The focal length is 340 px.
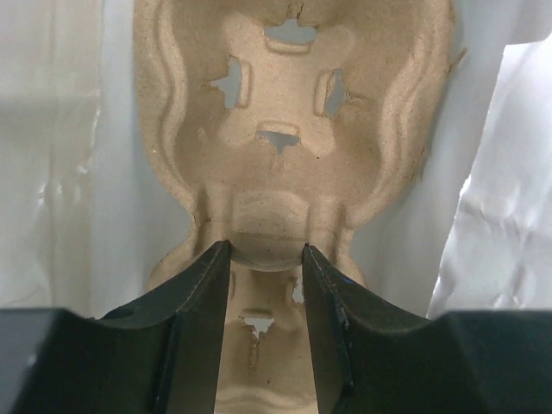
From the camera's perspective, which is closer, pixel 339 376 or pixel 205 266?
pixel 339 376

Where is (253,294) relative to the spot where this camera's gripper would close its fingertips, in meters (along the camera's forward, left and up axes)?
(0.007, 0.006, -0.021)

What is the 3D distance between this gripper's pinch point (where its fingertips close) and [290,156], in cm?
4.3

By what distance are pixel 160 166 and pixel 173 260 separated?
4.1 cm

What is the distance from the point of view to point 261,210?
136 mm

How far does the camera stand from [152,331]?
0.052 meters

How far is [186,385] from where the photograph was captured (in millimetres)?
74

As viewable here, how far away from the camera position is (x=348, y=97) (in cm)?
14.2

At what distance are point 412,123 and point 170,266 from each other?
0.362ft

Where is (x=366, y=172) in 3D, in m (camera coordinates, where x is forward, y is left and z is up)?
(0.135, -0.039, 0.015)

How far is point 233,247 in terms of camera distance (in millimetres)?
142

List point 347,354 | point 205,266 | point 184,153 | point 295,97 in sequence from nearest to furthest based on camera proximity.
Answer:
1. point 347,354
2. point 205,266
3. point 184,153
4. point 295,97

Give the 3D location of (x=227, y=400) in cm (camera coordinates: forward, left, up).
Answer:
(14.7, 1.8, -8.4)

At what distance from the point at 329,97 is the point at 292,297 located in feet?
0.308

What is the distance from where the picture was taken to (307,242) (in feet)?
0.464

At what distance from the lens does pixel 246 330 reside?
0.158 meters

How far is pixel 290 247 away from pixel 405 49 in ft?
0.277

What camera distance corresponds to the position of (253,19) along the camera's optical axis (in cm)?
13.6

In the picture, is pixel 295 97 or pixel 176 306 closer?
pixel 176 306

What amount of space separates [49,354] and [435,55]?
12.7 cm

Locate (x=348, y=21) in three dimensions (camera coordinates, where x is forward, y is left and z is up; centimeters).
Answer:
(12.8, -3.0, 7.2)

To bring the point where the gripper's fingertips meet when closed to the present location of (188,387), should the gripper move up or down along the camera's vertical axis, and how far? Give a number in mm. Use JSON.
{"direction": "down", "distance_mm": 22}

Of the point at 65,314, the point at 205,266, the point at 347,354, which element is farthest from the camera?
the point at 205,266

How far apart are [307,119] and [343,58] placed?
0.097ft

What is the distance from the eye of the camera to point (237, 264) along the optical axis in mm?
149

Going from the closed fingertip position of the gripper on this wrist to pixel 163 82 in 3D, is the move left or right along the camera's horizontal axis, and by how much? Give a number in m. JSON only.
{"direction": "left", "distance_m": 0.035}
